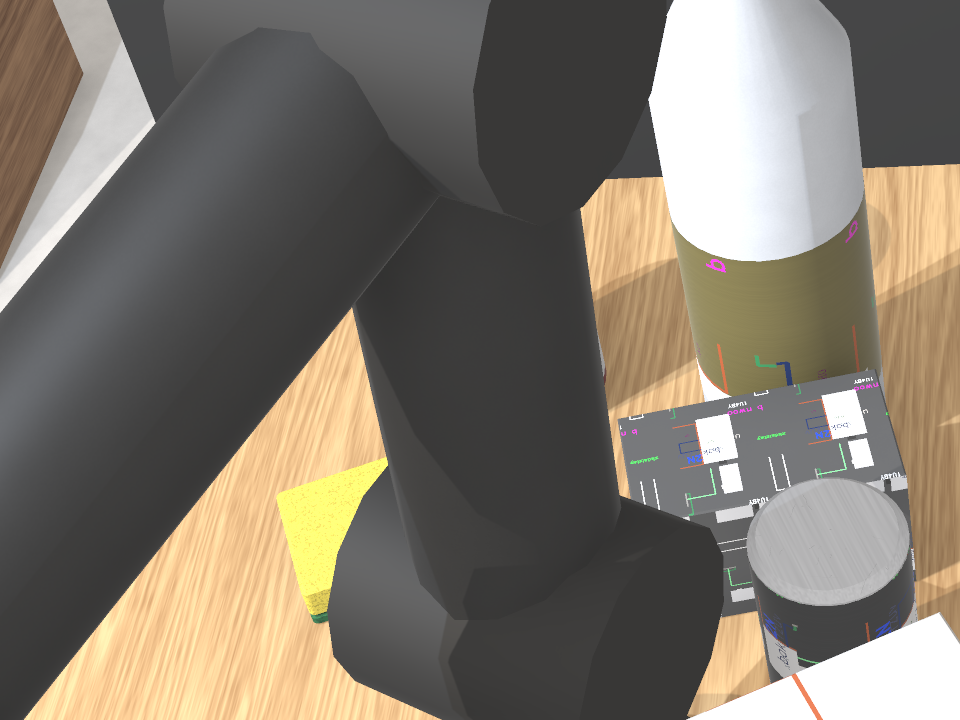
Query: how far away is the can near column 828, row 571 from the camera in this shot
A) 160.2 centimetres
B) 87.7 centimetres
C) 48.0 centimetres
Result: B
Query: In three-dimensional space, how far apart are the can near column 828, row 571 and point column 298, row 505?
A) 16.4 centimetres
B) 8.6 centimetres
C) 31.4 centimetres
D) 60.0 centimetres
Result: C
Query: What's the camera depth reading for point column 321, row 487?
A) 70.4 centimetres
B) 109.5 centimetres
Result: B
Query: If I'm looking through this camera, how far away is point column 777, row 496?
A) 52.9 centimetres
B) 90.9 centimetres
Result: B
Query: Would point column 163, row 77 be farther from the viewpoint than point column 723, row 413?
A) Yes
B) No
Result: A
Query: What's the as-the-crow-flies distance from point column 947, row 690 to point column 321, row 487?
A) 51.9 centimetres
B) 25.2 centimetres
Result: A
